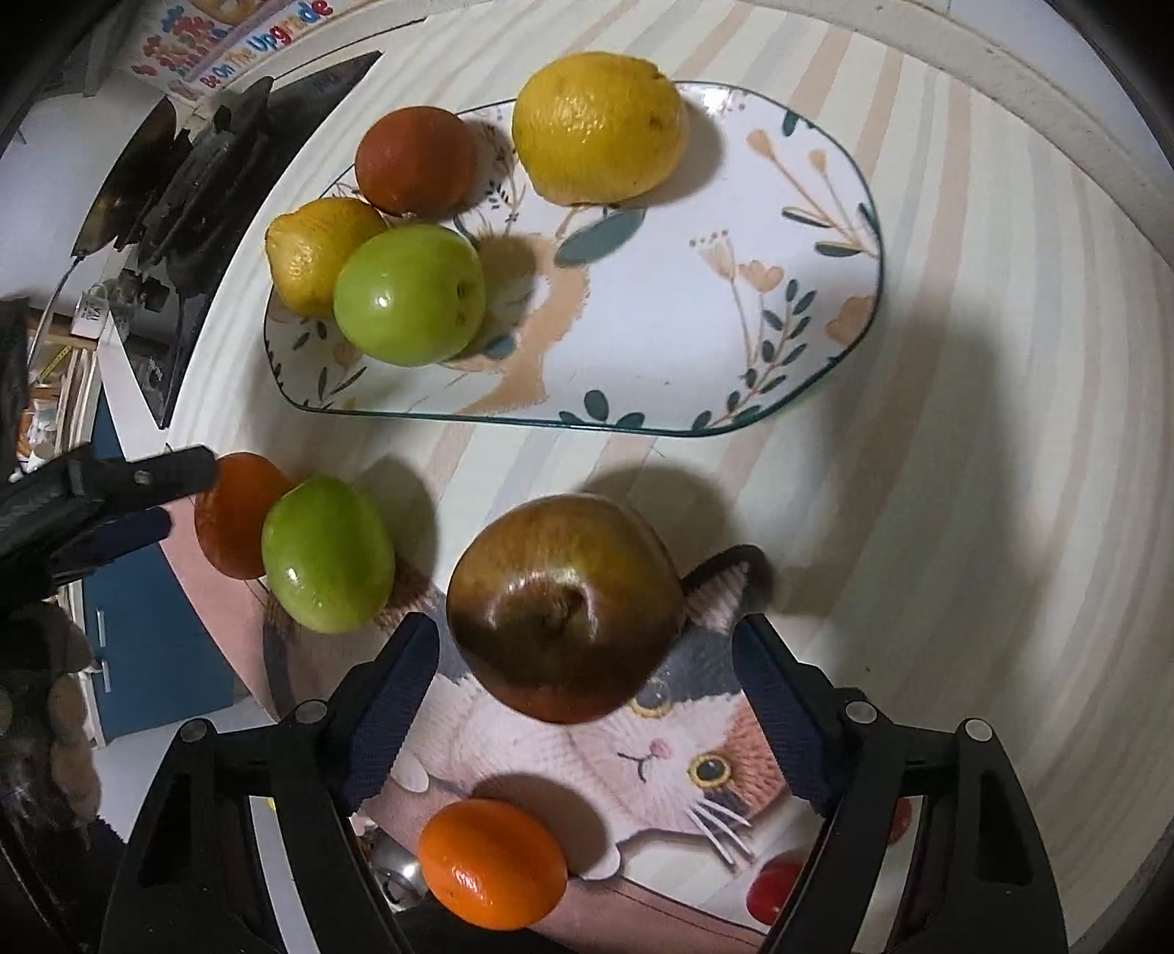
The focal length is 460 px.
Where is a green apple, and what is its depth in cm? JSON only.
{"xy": [409, 296], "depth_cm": 12.6}
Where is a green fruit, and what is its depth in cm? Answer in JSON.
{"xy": [328, 555], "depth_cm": 14.0}
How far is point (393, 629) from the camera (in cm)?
18.3
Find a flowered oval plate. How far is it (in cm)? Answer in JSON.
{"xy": [690, 306], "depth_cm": 14.3}
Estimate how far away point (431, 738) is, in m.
0.176
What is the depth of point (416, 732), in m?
0.178
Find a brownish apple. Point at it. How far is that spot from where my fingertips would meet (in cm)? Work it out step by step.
Where the fingertips would meet: at (587, 624), depth ≈ 12.9 cm
Brownish apple: at (564, 597), depth ≈ 10.3 cm
Forward = object depth - fingertip depth = 10.3 - 12.9 = -2.6 cm
Right of the fingertips ≈ -0.6 cm
Down from the fingertips ≈ -1.4 cm
Straight-line distance = sqrt(forward^2 + right^2 + down^2) = sqrt((-2.6)^2 + (-0.6)^2 + (-1.4)^2) = 3.0 cm
